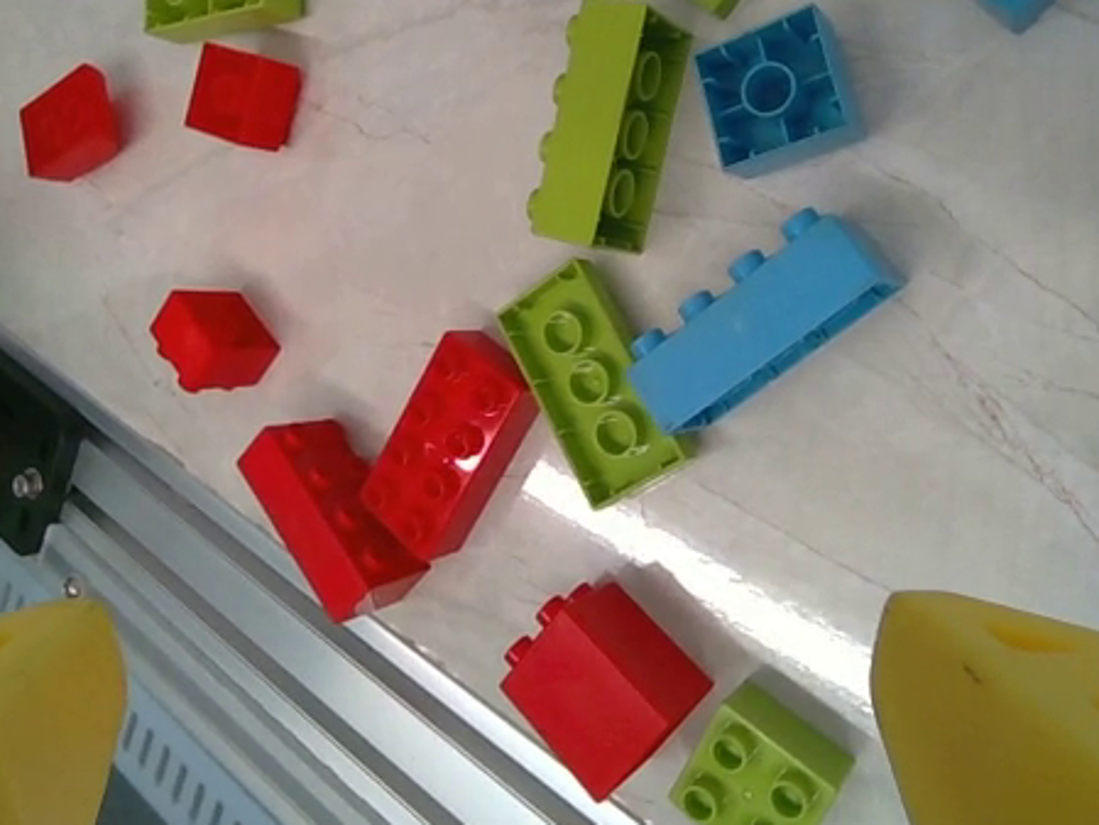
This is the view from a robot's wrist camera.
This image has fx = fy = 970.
### Width of the red brick seen at (600,674) please. (Unit: inches) Reply in plain English.
A gripper closing on the red brick seen at (600,674) needs an opening of about 1.6 inches.

### please estimate depth for the red brick seen at (600,674)
(Unit: inches) Reply in plain English.
The red brick seen at (600,674) has a depth from the camera of 9.5 inches.

